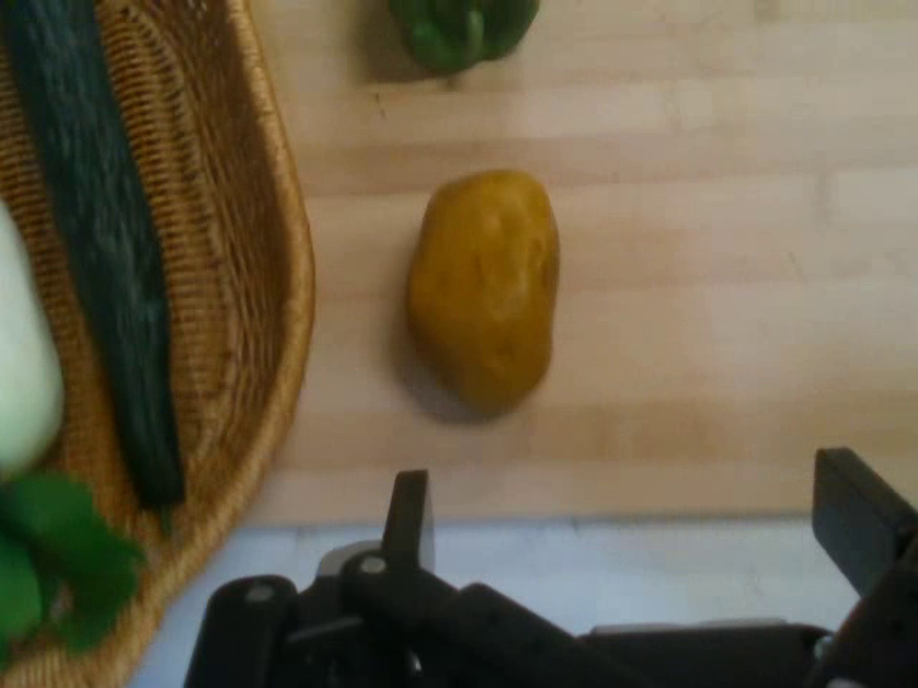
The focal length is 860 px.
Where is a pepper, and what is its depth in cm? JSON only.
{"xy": [462, 30], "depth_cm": 36.8}
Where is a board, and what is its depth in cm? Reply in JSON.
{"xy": [717, 359], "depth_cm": 35.7}
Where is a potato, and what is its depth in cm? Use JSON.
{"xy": [485, 291], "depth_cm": 31.9}
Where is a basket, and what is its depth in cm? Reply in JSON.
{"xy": [280, 285], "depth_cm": 34.6}
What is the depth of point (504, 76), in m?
0.394
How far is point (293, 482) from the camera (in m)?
0.353
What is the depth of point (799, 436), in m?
0.347
